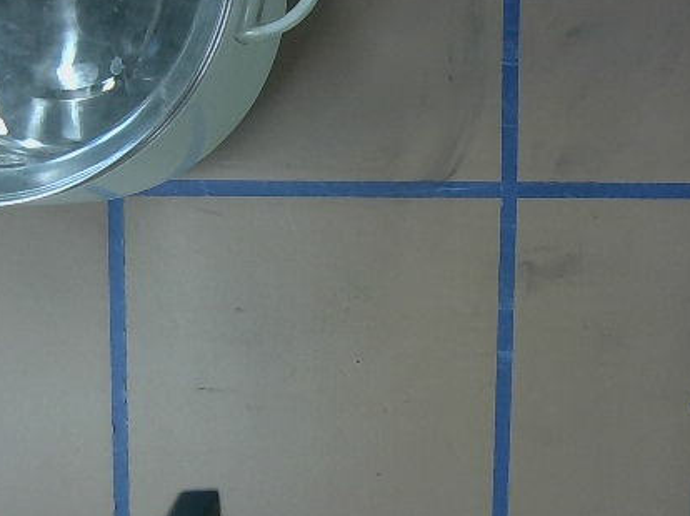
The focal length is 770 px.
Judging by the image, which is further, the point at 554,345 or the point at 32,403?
the point at 32,403

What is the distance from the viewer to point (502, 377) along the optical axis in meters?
0.483

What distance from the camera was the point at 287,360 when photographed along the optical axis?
49.4 cm

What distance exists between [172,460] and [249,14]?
298 millimetres

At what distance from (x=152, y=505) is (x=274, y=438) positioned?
9.2cm

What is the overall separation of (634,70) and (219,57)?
0.829ft

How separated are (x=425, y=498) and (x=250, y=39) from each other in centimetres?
31.0

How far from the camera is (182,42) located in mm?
345

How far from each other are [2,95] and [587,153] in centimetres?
31.9

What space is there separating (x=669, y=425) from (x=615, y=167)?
0.167 metres

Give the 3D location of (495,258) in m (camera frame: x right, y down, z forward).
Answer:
(0.093, 0.001, 0.472)

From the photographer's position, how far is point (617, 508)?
19.29 inches

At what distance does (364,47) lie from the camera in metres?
0.459

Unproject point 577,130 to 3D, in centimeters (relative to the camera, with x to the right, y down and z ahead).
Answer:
(14.1, -7.7, 45.5)

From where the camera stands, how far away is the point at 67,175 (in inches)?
13.55

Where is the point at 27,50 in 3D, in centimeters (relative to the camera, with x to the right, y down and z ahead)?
(-14.2, -9.3, 35.1)

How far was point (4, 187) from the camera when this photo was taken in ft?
1.141

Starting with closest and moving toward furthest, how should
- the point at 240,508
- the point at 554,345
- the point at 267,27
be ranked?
the point at 267,27
the point at 554,345
the point at 240,508

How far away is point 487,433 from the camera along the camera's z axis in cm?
49.0

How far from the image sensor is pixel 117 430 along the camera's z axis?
1.677ft

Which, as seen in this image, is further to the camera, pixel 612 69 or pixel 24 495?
pixel 24 495

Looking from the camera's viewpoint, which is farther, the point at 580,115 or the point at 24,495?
the point at 24,495

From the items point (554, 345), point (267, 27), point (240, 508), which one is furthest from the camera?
point (240, 508)
